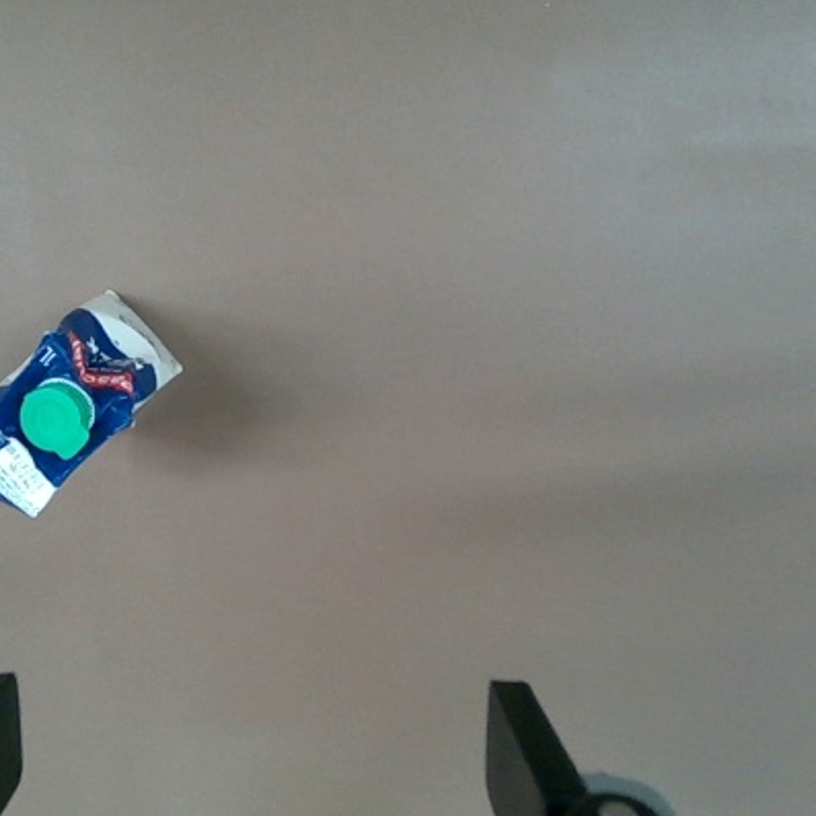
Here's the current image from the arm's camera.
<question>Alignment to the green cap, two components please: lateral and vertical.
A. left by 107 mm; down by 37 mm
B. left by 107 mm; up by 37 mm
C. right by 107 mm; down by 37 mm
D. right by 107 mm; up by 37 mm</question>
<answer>B.</answer>
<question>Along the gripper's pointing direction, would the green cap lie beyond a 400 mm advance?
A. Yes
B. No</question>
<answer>B.</answer>
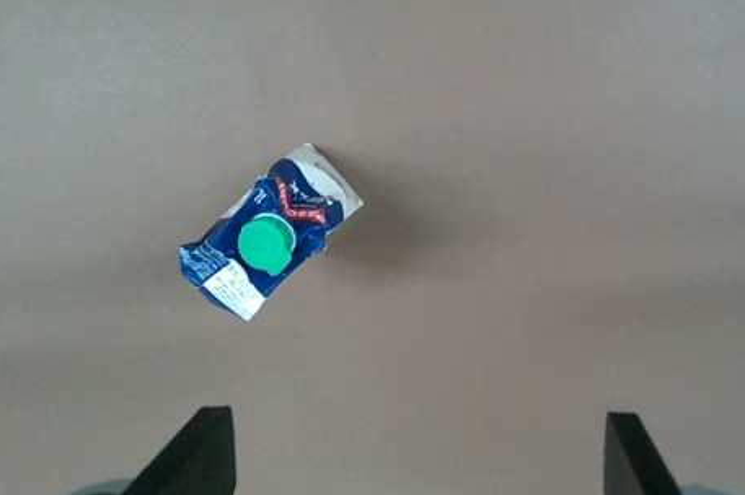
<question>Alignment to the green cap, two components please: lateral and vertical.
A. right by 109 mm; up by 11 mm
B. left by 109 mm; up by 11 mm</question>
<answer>B.</answer>
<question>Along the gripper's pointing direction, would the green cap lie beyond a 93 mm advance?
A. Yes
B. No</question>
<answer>A.</answer>
